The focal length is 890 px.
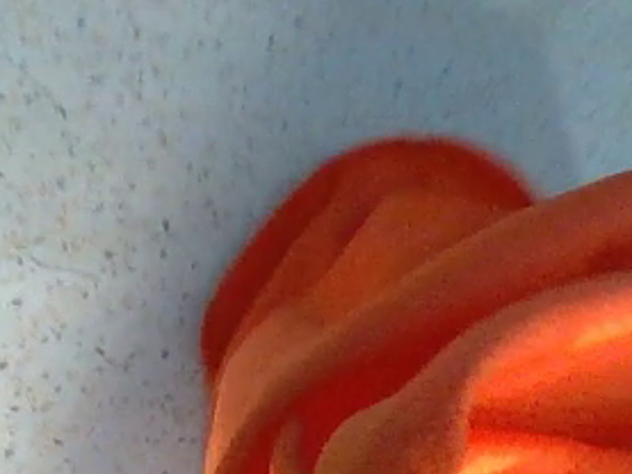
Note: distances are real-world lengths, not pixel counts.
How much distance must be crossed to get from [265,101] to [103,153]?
79 millimetres

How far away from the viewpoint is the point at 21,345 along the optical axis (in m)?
0.326

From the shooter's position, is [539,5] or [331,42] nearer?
[331,42]

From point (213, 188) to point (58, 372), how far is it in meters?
0.098

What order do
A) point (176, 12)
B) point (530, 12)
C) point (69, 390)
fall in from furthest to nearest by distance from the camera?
point (530, 12) → point (176, 12) → point (69, 390)

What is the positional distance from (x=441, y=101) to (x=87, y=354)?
0.696 ft

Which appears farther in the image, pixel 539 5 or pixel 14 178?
pixel 539 5

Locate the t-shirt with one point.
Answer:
(605, 370)

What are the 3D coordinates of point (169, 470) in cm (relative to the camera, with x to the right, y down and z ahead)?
(-5.6, 8.9, 34.1)

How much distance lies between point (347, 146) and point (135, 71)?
102mm

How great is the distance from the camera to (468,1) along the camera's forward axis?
18.19 inches

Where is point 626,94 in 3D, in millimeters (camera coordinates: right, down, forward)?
(176, -81, 501)

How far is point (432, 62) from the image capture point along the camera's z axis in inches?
17.40

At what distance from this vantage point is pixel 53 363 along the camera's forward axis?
0.330m

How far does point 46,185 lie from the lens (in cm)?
34.2

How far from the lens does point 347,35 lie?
422mm

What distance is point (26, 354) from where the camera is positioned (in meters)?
0.326

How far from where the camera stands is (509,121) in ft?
1.495
